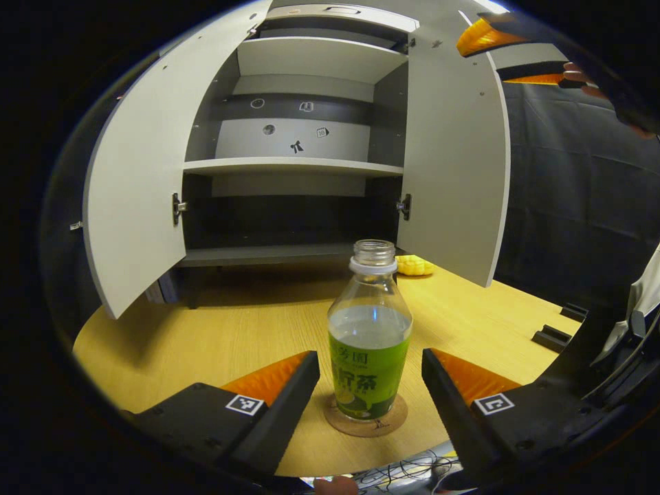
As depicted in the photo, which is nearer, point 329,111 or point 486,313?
point 486,313

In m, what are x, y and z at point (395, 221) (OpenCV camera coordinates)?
(0.150, -0.070, 0.485)

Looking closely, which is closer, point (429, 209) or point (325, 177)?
point (429, 209)

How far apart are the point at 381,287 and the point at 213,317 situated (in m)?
0.384

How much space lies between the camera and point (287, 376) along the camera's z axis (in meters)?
0.108

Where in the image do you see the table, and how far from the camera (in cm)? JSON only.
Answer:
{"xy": [220, 337], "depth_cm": 32.8}

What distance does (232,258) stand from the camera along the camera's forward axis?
1.299 ft

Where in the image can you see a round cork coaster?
(366, 427)

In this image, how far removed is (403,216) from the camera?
0.443m

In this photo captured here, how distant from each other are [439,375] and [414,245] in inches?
13.66

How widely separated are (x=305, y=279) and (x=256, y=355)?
0.297m

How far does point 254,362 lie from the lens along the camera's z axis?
278 mm

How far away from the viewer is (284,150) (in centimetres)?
61.6

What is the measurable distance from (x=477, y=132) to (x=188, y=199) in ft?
1.830

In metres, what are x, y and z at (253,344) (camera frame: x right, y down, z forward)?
(-0.136, 0.181, 0.321)

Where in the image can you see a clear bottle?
(370, 330)

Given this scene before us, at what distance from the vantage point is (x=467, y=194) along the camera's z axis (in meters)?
0.272

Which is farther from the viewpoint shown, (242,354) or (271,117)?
(271,117)

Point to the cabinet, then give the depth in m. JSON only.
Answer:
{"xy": [302, 137], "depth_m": 0.614}

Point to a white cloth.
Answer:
(653,289)

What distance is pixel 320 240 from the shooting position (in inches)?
20.56

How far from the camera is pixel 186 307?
396mm
